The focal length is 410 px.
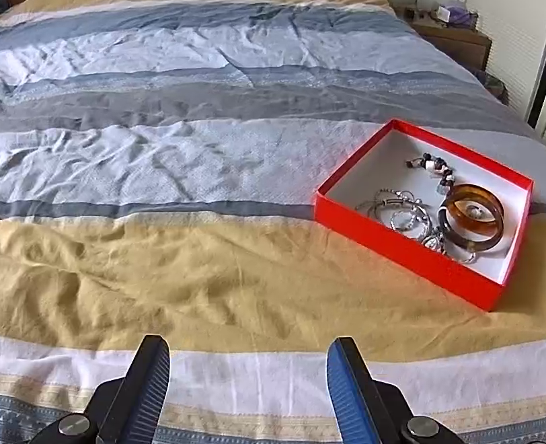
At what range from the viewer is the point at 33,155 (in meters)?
0.508

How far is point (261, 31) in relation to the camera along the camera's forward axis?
3.190 feet

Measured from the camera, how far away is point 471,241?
0.397m

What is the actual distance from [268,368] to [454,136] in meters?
0.456

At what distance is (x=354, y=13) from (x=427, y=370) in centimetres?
123.9

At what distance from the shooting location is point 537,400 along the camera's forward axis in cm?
26.2

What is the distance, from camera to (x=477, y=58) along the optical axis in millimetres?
1653

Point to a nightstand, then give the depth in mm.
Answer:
[451, 38], 1604 mm

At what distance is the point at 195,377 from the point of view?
287 mm

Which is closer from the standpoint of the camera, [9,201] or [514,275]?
[514,275]

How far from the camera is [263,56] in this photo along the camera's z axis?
813mm

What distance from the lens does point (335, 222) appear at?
408mm

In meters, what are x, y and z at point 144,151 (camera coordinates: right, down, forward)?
(-0.165, -0.092, 0.516)

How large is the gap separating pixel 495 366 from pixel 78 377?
0.328m

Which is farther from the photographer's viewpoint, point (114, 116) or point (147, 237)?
point (114, 116)

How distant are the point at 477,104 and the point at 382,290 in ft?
1.712

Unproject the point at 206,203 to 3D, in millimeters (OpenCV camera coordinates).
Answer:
(-71, -20, 438)

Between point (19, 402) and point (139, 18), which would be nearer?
point (19, 402)
